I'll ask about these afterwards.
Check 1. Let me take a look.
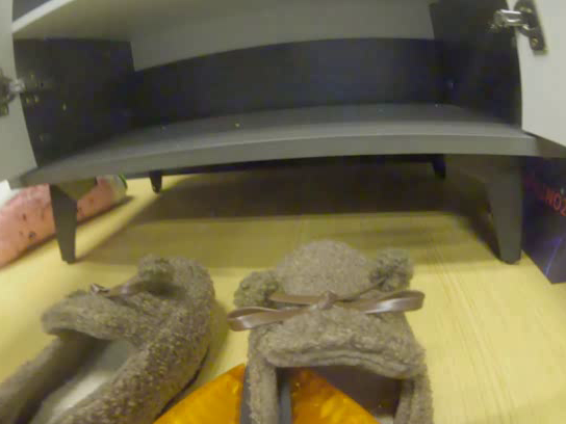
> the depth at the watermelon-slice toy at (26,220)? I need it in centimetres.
36.1
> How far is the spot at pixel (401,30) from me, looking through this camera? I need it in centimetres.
42.8
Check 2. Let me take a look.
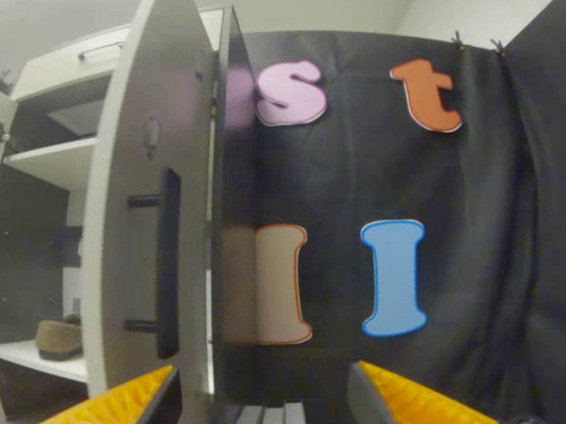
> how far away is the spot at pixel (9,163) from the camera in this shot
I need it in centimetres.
54.3
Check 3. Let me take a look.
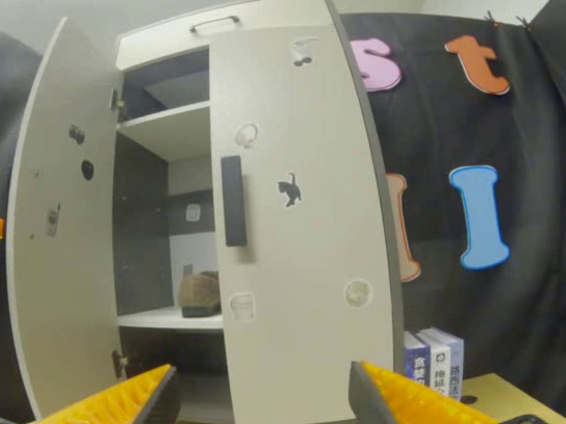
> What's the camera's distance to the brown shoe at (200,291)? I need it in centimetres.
56.6
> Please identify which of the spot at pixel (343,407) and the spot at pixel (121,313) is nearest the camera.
spot at pixel (343,407)
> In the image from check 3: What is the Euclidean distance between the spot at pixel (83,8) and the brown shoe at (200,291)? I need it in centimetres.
209.3
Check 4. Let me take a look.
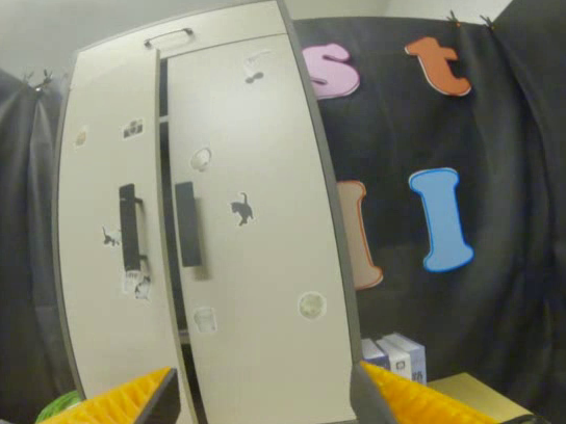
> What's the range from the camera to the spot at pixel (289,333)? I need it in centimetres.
47.1
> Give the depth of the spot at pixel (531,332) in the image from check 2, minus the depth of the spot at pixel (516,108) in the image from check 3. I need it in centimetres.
-14.8
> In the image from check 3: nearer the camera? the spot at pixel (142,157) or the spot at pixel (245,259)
spot at pixel (245,259)
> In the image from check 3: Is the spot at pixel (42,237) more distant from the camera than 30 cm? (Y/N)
Y
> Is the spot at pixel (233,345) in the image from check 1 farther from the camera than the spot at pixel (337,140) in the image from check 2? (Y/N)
N
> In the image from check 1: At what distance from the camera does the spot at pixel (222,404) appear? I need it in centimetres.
10.0
